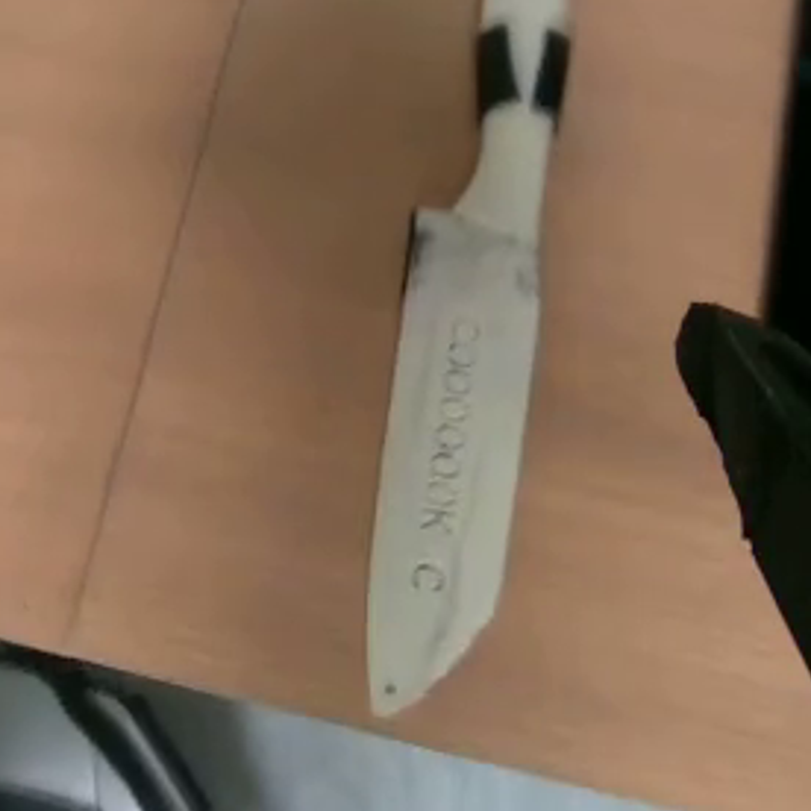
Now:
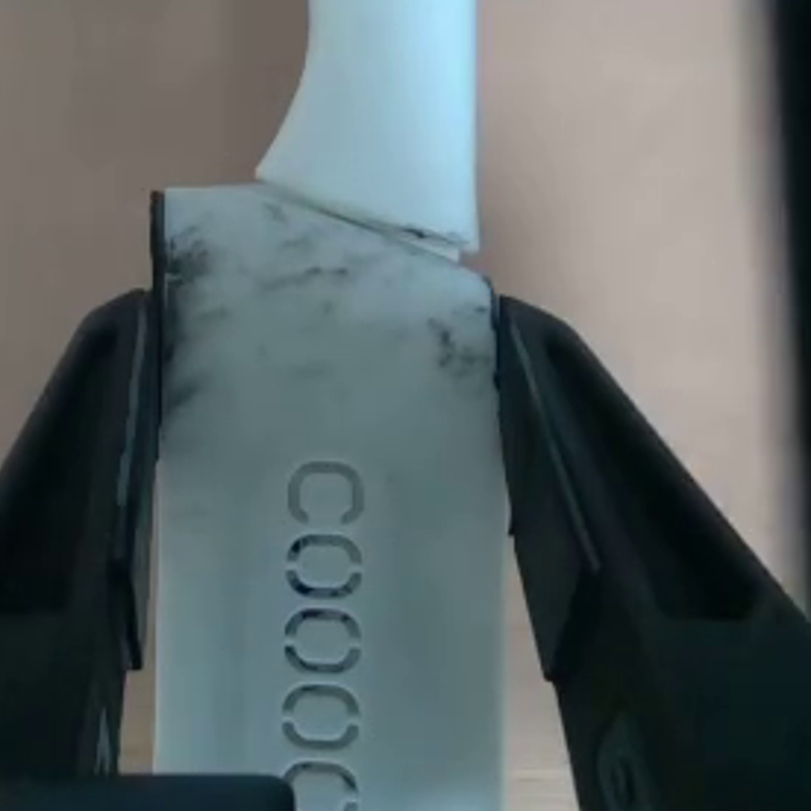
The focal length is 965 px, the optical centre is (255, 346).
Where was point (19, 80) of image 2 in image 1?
[362, 82]
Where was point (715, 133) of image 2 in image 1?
[776, 167]
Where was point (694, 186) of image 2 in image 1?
[756, 197]
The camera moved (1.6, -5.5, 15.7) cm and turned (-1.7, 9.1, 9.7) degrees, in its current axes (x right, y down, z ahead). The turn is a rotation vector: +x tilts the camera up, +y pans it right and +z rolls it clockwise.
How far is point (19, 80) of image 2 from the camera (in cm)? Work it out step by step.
Same point in image 1: (362, 82)
Lens distortion: small
With the camera's turn undone = (362, 82) rotated by (1.7, -9.1, -9.7) degrees = (160, 50)
Parallax in x = 160 - 19 = 141 px
Pixels from centre = 160 - 255 = -95 px
Depth = (focal length · move right - pixels from centre · move ahead) / parallax = (965 · 1.6 - (-95) · 15.7) / 141 = (1544 - (-1491.5)) / 141 = 3035.5 / 141 = 21.5 cm
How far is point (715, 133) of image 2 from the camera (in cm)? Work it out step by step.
Same point in image 1: (776, 167)
Lens distortion: small
With the camera's turn undone = (776, 167) rotated by (1.7, -9.1, -9.7) degrees = (559, 82)
Parallax in x = 559 - 715 = -156 px
Pixels from centre = 559 - 255 = 304 px
Depth = (focal length · move right - pixels from centre · move ahead) / parallax = (965 · 1.6 - 304 · 15.7) / (-156) = (1544 - 4772.8) / (-156) = -3228.8 / (-156) = 20.7 cm
